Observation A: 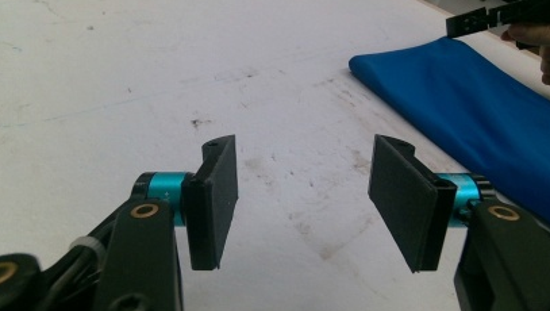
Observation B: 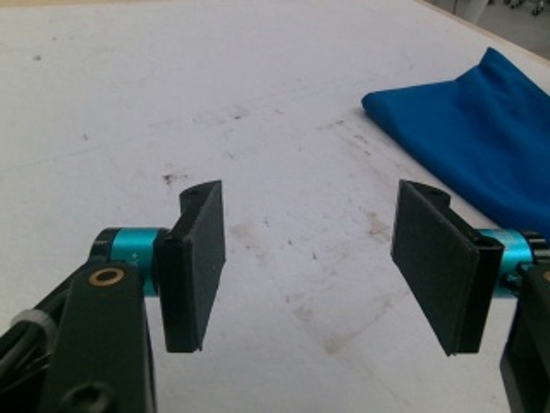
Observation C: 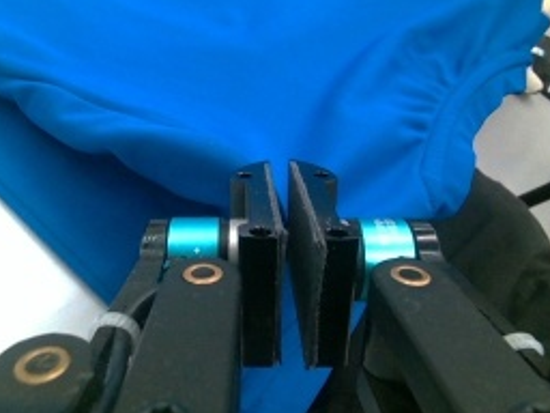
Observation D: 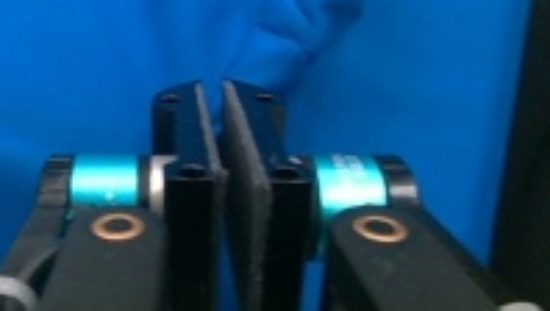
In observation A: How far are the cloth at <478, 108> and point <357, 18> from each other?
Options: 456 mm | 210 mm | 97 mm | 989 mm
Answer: 210 mm
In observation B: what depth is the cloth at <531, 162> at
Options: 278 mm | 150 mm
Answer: 278 mm
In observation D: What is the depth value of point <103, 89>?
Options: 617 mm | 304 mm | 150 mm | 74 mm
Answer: 150 mm
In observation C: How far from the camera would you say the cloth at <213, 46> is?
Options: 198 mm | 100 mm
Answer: 198 mm
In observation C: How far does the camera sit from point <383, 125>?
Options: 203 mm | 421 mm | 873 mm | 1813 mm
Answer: 203 mm
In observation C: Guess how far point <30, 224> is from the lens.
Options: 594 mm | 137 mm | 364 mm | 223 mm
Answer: 137 mm
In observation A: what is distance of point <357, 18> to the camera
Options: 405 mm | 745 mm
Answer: 405 mm
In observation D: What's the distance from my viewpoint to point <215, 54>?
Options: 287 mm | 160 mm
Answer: 160 mm
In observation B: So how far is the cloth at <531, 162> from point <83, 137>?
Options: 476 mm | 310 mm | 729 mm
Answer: 310 mm
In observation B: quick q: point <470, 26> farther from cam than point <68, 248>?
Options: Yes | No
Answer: Yes
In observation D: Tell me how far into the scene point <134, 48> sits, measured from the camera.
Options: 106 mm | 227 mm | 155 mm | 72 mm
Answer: 155 mm
